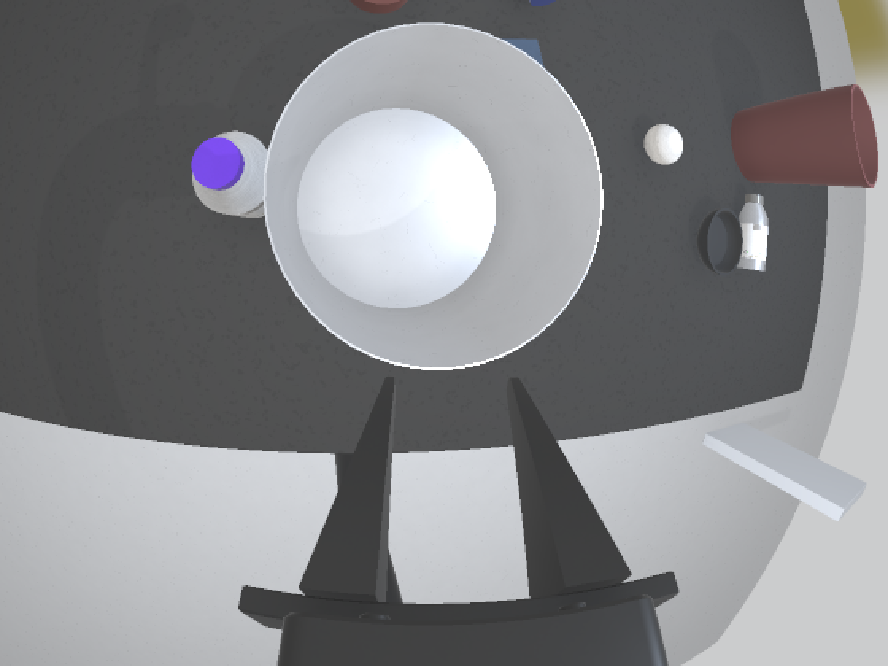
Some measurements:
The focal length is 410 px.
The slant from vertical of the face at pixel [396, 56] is 0°.
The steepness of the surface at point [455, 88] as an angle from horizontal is 88°.
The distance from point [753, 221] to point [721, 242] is 6.1 cm.
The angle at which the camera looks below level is 69°.
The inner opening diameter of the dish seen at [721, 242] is 8.3 cm.
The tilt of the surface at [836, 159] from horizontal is 88°.
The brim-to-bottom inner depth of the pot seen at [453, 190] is 15.7 cm.
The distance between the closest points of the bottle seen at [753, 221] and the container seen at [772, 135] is 2.7 cm.
